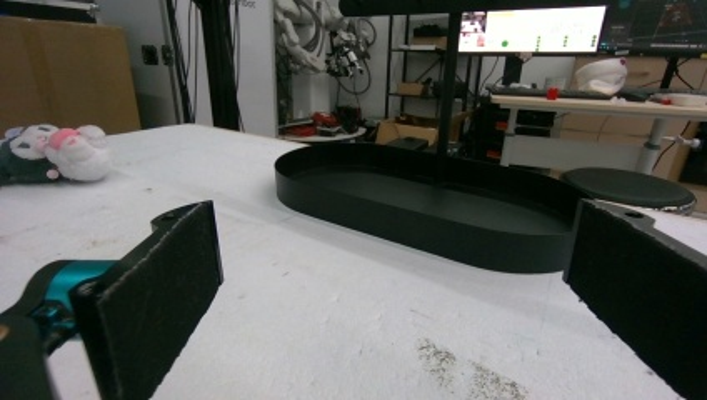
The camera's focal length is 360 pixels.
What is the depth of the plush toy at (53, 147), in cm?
39.2
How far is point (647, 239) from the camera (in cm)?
6.9
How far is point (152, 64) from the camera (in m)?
2.071
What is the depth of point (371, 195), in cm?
36.6
